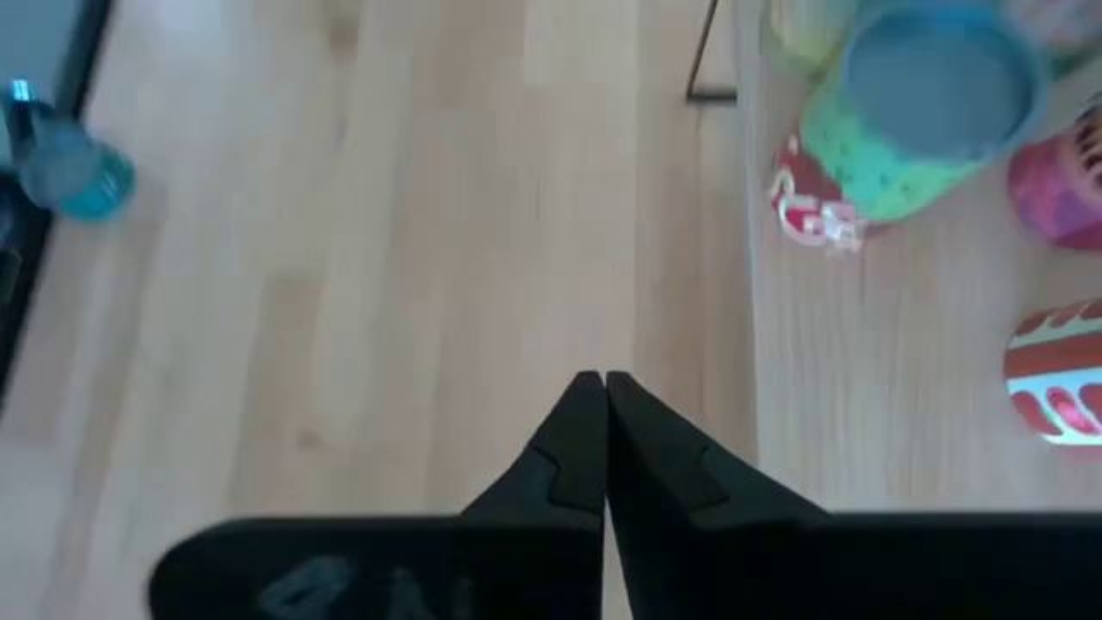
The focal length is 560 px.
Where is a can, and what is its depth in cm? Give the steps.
Location: (927, 97)
Opposite edges: (846, 44), (943, 192)
Apparent span = √((943 - 846)² + (192 - 44)²) = 177 px
True span ≈ 6.1 cm
Depth = focal length × true span / apparent span = 560 × 6.1 / 177 = 19.3 cm
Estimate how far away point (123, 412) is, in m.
0.409
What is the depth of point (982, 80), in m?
0.186
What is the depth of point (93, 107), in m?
0.477
